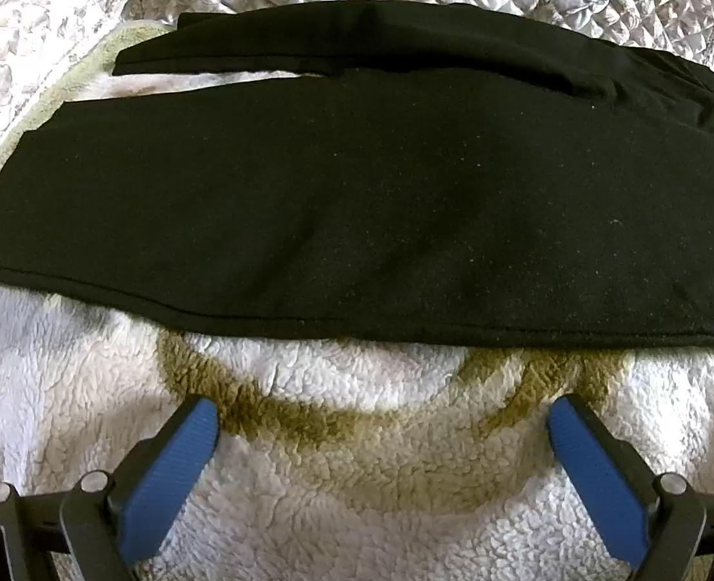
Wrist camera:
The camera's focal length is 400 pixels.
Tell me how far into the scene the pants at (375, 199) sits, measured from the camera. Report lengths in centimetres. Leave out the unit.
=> 15.2
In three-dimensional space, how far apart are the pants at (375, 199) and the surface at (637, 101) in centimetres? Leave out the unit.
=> 23.3
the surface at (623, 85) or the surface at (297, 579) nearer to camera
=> surface at (297, 579)
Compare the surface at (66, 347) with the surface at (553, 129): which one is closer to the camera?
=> surface at (66, 347)
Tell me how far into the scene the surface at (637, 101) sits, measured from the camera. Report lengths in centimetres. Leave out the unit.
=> 21.5
